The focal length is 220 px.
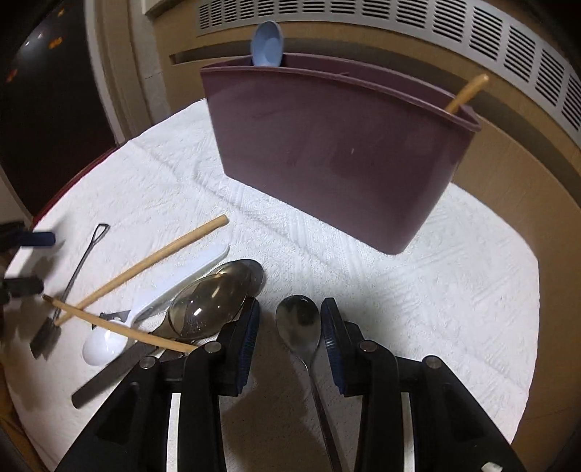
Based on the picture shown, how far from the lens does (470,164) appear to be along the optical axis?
16.6cm

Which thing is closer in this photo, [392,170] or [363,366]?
[363,366]

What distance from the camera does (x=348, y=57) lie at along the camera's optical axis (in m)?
0.178

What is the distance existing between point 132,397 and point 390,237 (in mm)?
155

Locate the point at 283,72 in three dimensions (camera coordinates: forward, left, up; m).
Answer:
(0.090, 0.003, 0.089)

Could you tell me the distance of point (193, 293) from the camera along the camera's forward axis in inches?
4.42

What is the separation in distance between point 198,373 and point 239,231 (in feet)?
0.345

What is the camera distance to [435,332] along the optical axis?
10.8 cm

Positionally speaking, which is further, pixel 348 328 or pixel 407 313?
pixel 407 313

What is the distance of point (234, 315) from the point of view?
11.3cm

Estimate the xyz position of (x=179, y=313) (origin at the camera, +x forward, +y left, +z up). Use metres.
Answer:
(0.108, 0.060, -0.037)

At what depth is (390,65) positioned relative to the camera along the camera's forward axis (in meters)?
0.157

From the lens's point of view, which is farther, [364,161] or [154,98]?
[154,98]

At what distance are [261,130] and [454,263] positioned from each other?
0.550 feet

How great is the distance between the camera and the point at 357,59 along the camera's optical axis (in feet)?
0.567

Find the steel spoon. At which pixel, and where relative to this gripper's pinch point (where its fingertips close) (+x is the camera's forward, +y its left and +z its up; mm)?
(299, 327), offset (-19, -4, -5)

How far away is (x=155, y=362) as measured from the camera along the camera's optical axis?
65 mm

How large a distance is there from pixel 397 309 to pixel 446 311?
3.9 cm
